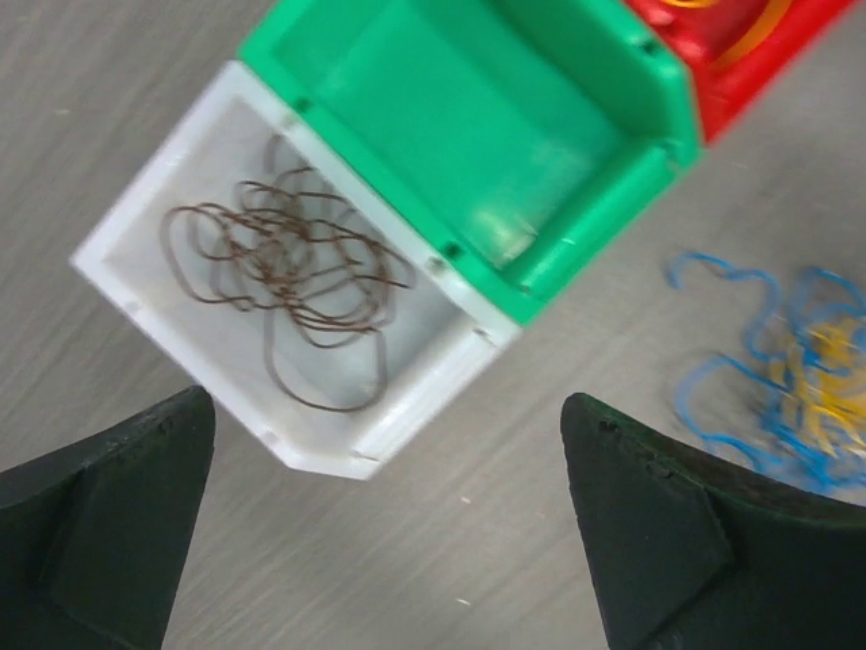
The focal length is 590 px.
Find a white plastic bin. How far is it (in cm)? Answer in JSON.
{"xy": [448, 335], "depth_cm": 31.0}
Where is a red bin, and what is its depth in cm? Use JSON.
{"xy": [735, 39], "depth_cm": 27.8}
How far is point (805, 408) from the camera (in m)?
0.325
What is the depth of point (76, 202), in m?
0.343
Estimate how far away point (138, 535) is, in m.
0.105
